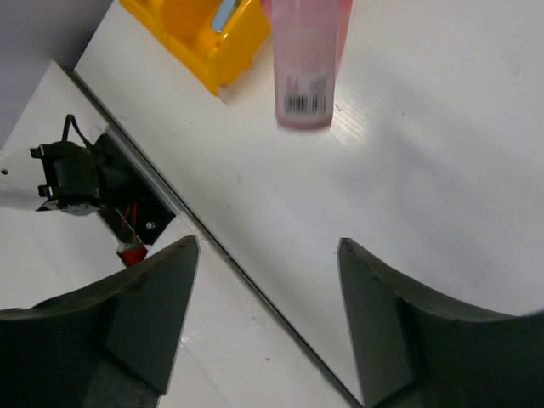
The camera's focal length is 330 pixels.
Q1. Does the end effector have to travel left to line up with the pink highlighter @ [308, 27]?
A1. no

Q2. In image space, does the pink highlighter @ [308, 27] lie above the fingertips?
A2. yes

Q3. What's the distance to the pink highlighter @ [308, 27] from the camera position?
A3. 9 cm

